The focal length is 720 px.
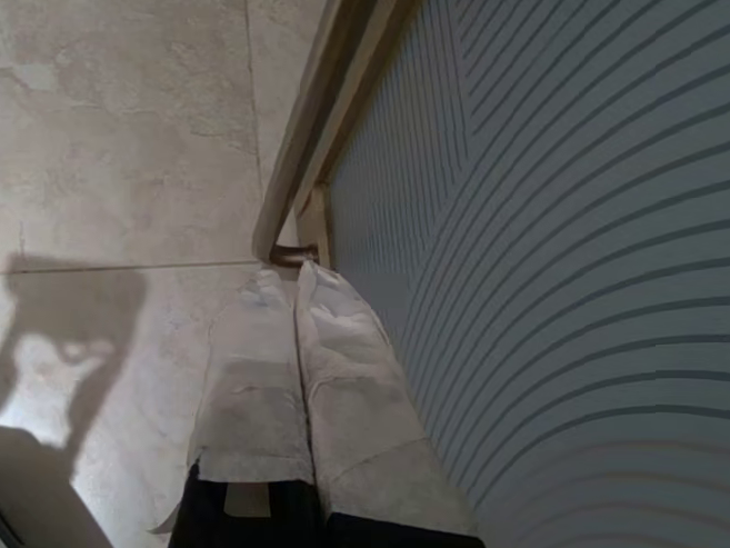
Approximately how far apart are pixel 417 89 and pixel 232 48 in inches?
18.99

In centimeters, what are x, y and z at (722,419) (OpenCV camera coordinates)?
(11.6, 4.9, 25.6)

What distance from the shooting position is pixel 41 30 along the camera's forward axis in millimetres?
844

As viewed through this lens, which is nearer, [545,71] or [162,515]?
[545,71]

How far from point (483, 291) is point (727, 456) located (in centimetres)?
17.4

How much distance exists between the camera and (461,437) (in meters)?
0.450

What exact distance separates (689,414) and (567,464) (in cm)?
8.3

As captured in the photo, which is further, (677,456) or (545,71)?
(545,71)

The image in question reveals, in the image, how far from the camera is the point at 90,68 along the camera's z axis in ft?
2.779

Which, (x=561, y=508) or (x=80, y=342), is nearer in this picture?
(x=561, y=508)

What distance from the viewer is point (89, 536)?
2.277 ft

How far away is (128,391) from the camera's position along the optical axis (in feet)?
2.457

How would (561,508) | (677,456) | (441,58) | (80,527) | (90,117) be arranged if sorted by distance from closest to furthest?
(677,456) < (561,508) < (441,58) < (80,527) < (90,117)

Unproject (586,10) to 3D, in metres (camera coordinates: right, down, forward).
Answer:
(0.087, -0.108, 0.317)

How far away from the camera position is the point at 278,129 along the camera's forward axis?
88.6 centimetres

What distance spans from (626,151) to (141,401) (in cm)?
60.0

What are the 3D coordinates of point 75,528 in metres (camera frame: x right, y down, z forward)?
(-0.306, 0.269, 0.692)

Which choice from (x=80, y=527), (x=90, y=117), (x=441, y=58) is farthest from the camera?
(x=90, y=117)

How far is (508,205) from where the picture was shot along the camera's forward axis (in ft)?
1.262

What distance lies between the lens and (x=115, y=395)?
0.744 metres

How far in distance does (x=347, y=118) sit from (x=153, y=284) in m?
0.318

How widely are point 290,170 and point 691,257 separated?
334mm

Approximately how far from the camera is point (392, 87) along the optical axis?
53.9cm
